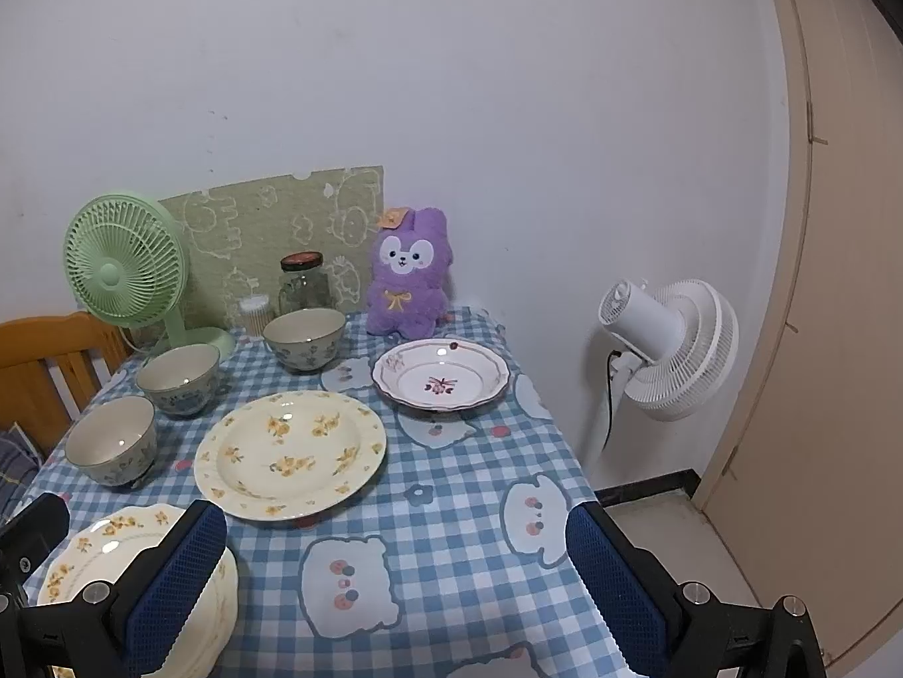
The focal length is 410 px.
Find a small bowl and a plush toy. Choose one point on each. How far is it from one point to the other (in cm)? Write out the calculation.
Small bowl: pixel (127, 454), depth ≈ 35.3 cm
Plush toy: pixel (411, 250), depth ≈ 63.1 cm
Offset across the image ≈ 41.8 cm
Depth offset = 63.1 - 35.3 = 27.8 cm
Straight-line distance = sqrt(offset across the image^2 + depth offset^2) = sqrt(41.8^2 + 27.8^2) = 50.2 cm
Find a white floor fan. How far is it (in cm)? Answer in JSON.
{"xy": [676, 332], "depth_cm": 61.1}
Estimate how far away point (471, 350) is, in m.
0.577
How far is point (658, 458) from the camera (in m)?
1.108
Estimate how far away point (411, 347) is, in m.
0.588
